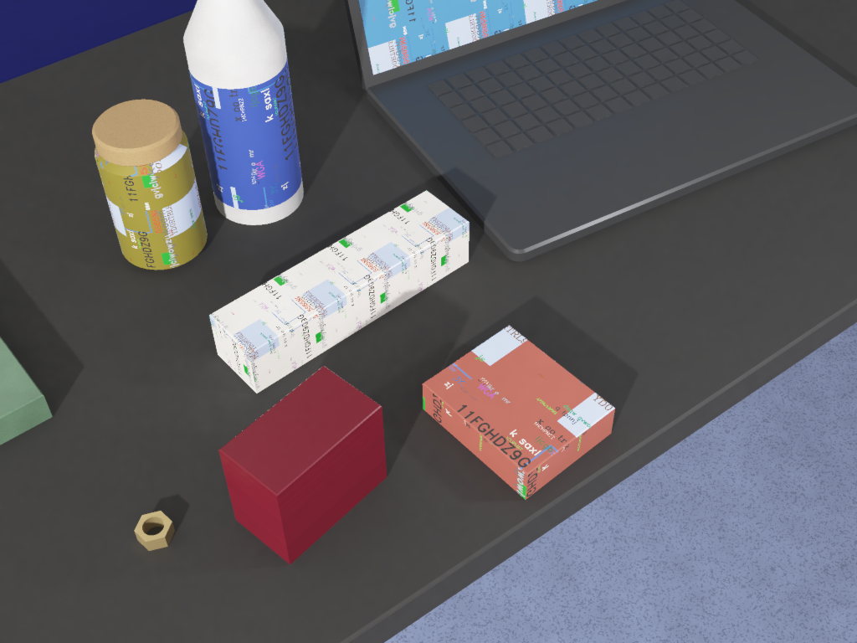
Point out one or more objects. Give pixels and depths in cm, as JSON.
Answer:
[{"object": "box", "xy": [517, 410], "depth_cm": 71.3}, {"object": "nut", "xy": [150, 523], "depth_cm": 68.7}]

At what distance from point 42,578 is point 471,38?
1.884 ft

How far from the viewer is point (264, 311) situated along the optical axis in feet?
2.482

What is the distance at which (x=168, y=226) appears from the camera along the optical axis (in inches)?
31.81

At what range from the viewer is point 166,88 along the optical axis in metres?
0.996

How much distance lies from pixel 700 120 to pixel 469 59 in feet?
0.672

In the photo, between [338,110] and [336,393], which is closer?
[336,393]

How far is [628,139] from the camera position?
3.013ft

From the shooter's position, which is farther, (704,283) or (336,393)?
(704,283)

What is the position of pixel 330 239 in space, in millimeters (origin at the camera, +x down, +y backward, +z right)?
(-61, -862, -72)

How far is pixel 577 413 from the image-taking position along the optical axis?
711mm

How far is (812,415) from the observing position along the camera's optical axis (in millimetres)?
1878

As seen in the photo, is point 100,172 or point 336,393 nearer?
point 336,393

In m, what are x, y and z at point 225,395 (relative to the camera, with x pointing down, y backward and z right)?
(0.049, -0.760, -0.133)

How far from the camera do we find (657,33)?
3.344 ft

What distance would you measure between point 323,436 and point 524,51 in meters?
0.486

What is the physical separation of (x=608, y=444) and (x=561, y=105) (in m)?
0.336

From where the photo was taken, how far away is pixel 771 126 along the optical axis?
0.927m
